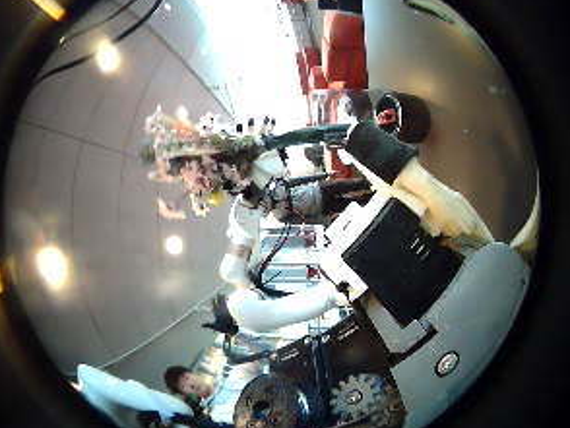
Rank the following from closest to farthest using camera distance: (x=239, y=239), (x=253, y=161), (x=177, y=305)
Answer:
(x=253, y=161) → (x=239, y=239) → (x=177, y=305)

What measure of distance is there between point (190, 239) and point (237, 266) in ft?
7.109

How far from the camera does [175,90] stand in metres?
1.609

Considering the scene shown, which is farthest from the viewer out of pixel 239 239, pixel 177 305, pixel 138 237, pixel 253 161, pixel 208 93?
pixel 208 93

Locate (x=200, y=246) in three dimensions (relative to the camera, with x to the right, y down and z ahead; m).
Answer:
(-1.483, 0.609, 2.334)

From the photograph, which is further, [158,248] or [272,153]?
[158,248]

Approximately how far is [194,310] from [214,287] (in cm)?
67.2

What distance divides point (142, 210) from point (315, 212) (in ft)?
6.652

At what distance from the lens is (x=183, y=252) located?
1908 mm

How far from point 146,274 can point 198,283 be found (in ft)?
3.414

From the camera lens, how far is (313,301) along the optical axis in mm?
355

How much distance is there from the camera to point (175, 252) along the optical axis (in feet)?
5.737

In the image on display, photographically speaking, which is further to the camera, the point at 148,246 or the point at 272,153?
the point at 148,246

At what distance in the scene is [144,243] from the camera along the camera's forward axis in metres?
1.267

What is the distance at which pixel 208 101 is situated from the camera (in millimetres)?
2712

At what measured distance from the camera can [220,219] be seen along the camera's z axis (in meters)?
3.051

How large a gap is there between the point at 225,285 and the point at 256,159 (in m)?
3.381

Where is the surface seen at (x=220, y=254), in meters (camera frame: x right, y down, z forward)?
(-1.373, 0.892, 2.914)

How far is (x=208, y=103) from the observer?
8.924 ft

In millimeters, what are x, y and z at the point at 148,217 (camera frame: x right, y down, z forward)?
(-1686, 79, 1362)

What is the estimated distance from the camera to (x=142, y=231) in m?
1.258

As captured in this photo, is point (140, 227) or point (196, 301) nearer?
point (140, 227)

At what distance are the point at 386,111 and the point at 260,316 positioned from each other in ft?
1.900
